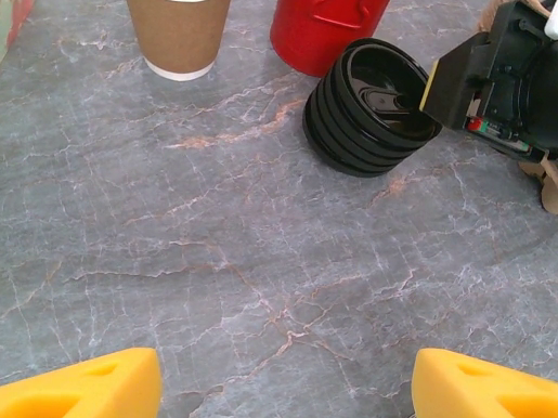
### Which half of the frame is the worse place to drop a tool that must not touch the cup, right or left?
left

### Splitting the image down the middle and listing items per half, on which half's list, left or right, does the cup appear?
left

